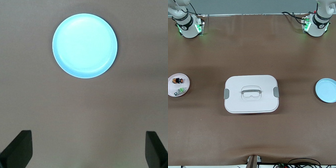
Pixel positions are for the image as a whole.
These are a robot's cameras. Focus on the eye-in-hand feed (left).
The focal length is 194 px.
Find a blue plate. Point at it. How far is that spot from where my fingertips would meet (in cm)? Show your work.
Where the fingertips would meet: at (88, 142), depth ≈ 16.4 cm
Blue plate: at (85, 46), depth ≈ 56.5 cm
Forward = object depth - fingertip depth = 56.5 - 16.4 = 40.1 cm
Right of the fingertips ≈ -3.6 cm
Down from the fingertips ≈ -12.9 cm
Total distance = sqrt(forward^2 + right^2 + down^2) = sqrt(40.1^2 + (-3.6)^2 + (-12.9)^2) = 42.3 cm
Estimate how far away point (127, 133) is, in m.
0.639
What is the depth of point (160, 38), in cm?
55.7
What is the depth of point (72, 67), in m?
0.581
